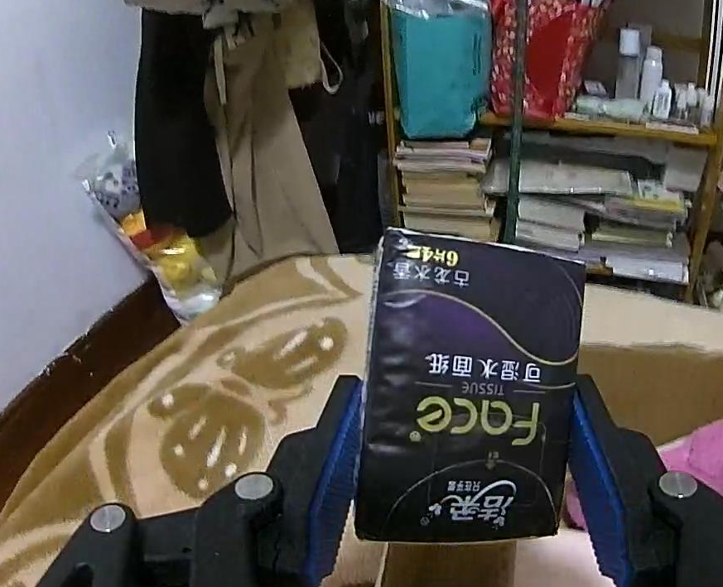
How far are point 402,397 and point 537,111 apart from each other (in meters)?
0.931

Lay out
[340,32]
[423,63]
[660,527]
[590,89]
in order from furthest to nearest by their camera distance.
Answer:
[340,32] > [590,89] > [423,63] > [660,527]

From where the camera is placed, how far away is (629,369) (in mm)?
220

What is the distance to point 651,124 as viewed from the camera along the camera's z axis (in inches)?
32.88

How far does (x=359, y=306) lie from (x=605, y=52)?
82.7cm

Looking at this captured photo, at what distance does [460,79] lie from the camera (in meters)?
0.883

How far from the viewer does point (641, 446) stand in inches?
3.24

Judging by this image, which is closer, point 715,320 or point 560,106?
point 715,320

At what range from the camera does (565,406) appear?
9.7 centimetres

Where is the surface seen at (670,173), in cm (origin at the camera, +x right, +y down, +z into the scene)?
(64.5, -25.2, 91.6)

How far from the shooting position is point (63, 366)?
1033 millimetres

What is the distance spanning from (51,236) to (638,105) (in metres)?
1.247

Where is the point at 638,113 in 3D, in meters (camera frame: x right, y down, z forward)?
(0.530, -0.352, 0.847)

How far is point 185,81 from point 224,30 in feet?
0.396

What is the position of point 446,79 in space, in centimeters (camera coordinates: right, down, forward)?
(14.8, -39.7, 88.0)

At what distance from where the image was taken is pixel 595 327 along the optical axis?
40.5cm

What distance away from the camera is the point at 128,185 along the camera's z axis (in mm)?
975

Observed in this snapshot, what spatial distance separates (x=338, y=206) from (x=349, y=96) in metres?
0.250

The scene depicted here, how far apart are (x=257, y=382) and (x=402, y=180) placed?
0.745 m

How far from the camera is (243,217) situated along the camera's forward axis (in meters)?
1.092

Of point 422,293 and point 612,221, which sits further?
point 612,221

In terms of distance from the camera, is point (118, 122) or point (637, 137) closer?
point (637, 137)

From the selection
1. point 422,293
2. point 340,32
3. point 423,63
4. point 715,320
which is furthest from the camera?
point 340,32
